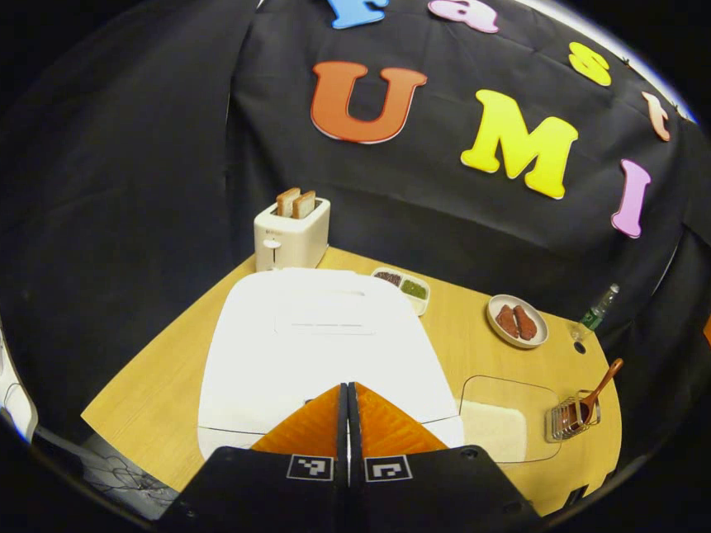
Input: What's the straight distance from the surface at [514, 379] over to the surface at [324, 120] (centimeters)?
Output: 84.4
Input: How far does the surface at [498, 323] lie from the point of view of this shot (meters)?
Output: 0.530
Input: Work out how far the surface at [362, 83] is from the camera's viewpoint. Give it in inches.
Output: 21.8
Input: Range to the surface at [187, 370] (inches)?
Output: 12.4
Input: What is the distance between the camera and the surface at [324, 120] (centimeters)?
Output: 62.4
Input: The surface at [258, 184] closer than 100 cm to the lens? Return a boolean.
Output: True
